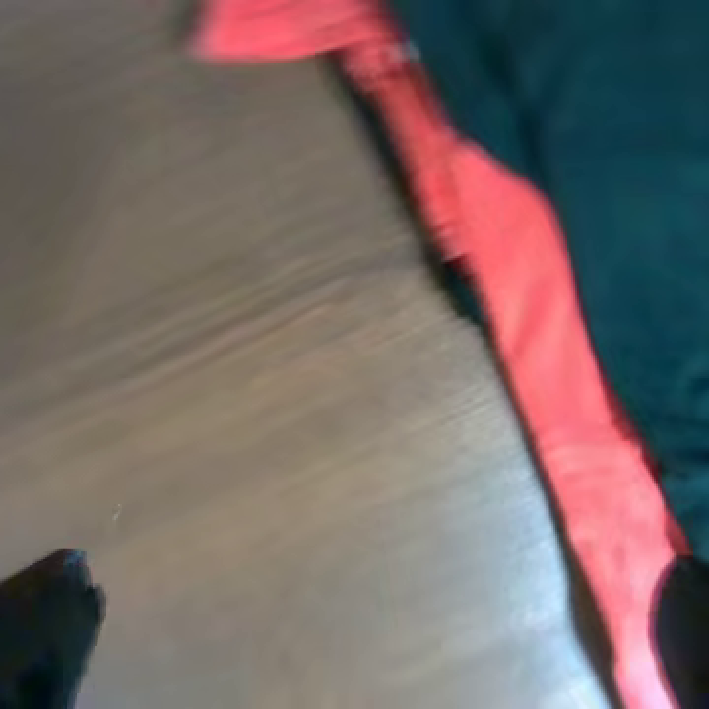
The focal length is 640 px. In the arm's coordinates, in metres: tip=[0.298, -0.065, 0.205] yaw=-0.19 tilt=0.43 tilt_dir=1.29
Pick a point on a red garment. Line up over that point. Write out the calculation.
Red garment: at (485, 209)
Going straight down, the gripper lands at: (355, 422)
Offset right in the picture: about 0.056 m
Offset up in the picture: about 0.097 m
Picture right, in the arm's axes = (cos(yaw), sin(yaw)) = (cos(-0.19), sin(-0.19)) = (0.982, -0.189)
Picture up, in the arm's axes = (-sin(yaw), cos(yaw)) = (0.189, 0.982)
Move = offset right * picture right + offset up * picture up = 0.056 * (0.982, -0.189) + 0.097 * (0.189, 0.982) = (0.073, 0.085) m
Target = tip + move = (0.298, -0.065) + (0.073, 0.085) = (0.371, 0.020) m
Length of the move = sqrt(0.073^2 + 0.085^2) = 0.112 m
Lined up to begin with (within 0.02 m)? 0.112 >= 0.02, so no
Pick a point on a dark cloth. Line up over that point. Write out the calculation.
Dark cloth: at (664, 107)
Going straight down, the gripper lands at: (355, 422)
Offset right in the picture: about 0.135 m
Offset up in the picture: about 0.144 m
Picture right, in the arm's axes = (cos(yaw), sin(yaw)) = (cos(-0.19), sin(-0.19)) = (0.982, -0.189)
Picture up, in the arm's axes = (-sin(yaw), cos(yaw)) = (0.189, 0.982)
Move = offset right * picture right + offset up * picture up = 0.135 * (0.982, -0.189) + 0.144 * (0.189, 0.982) = (0.160, 0.116) m
Target = tip + move = (0.298, -0.065) + (0.160, 0.116) = (0.458, 0.051) m
Length of the move = sqrt(0.160^2 + 0.116^2) = 0.198 m
Lined up to begin with (within 0.02 m)? 0.198 >= 0.02, so no
